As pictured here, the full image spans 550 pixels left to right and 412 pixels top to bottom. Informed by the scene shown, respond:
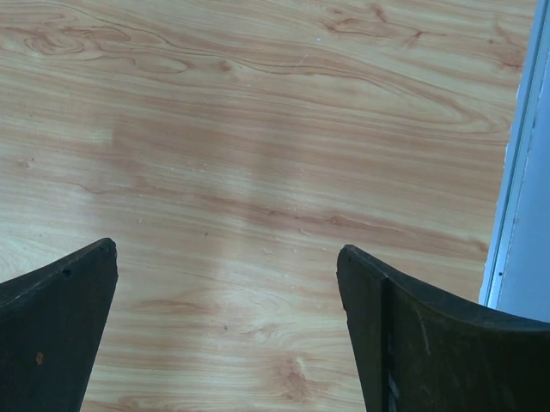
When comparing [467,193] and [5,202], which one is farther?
[467,193]

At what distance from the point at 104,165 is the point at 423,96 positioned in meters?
0.280

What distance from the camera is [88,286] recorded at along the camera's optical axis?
0.115 m

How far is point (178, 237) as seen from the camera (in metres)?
0.304

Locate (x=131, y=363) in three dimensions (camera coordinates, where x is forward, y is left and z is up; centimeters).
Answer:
(30.2, 12.2, -13.4)

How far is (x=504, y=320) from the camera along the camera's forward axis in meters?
0.073

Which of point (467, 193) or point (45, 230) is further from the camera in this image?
point (467, 193)

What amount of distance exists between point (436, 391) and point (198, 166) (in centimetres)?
25.7

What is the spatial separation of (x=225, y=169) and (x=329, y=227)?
0.103 m

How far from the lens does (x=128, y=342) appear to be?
301mm

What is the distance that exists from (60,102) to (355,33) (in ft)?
0.829

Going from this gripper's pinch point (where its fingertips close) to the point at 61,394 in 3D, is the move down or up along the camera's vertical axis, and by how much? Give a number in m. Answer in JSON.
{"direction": "down", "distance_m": 0.036}

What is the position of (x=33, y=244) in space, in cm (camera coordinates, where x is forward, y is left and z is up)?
(28.4, 19.8, -3.1)

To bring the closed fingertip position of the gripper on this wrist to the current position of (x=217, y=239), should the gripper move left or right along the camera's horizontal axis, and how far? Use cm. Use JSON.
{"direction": "left", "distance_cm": 2.9}

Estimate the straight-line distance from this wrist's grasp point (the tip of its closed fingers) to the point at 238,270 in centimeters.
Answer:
17.0

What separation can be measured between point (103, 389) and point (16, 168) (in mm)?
198

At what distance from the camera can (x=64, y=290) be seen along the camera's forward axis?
100 millimetres

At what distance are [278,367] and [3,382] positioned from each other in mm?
278

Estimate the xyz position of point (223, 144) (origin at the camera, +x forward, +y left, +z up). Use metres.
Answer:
(0.306, 0.044, 0.051)

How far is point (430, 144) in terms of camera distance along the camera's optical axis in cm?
33.7

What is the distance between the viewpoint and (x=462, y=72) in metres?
0.339

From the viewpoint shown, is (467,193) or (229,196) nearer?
(229,196)

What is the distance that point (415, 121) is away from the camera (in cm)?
33.4

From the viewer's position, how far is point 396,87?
329 mm

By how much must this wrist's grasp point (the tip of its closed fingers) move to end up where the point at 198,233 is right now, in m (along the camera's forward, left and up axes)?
(0.158, 0.045, -0.006)
